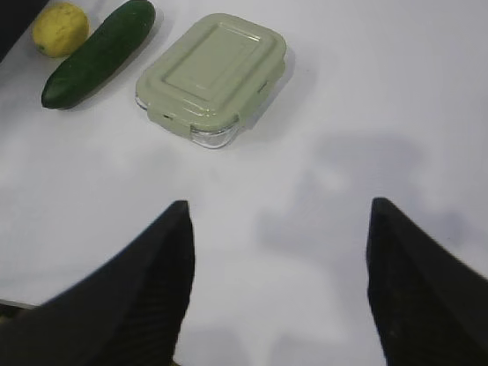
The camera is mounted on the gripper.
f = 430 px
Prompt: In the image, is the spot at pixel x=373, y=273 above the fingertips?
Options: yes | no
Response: no

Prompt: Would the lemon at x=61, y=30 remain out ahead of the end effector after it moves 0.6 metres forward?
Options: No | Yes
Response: No

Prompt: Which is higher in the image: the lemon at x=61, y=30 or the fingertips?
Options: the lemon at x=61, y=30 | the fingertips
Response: the lemon at x=61, y=30

